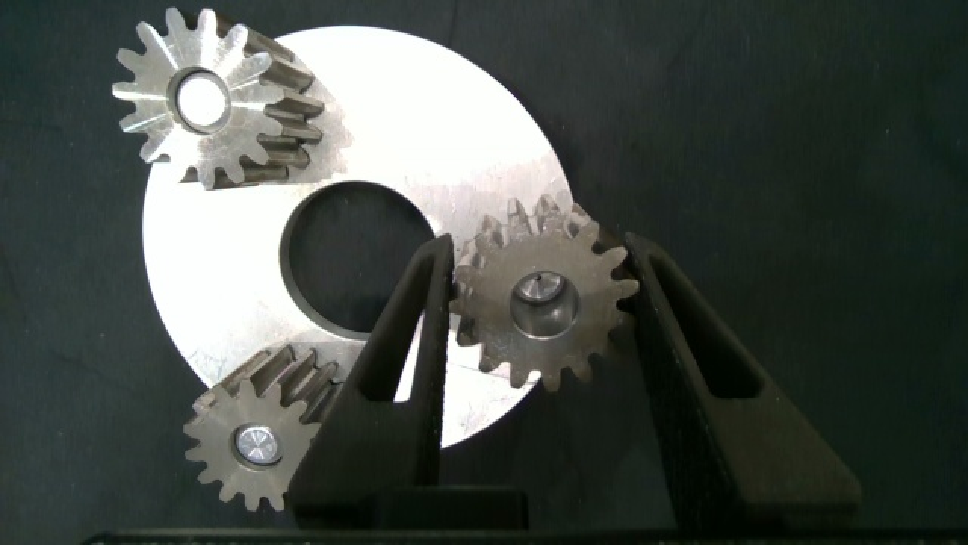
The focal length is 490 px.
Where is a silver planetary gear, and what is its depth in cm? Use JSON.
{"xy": [539, 289], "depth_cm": 12.2}
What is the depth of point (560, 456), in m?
0.175
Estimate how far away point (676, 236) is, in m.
0.156
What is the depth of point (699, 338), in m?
0.092
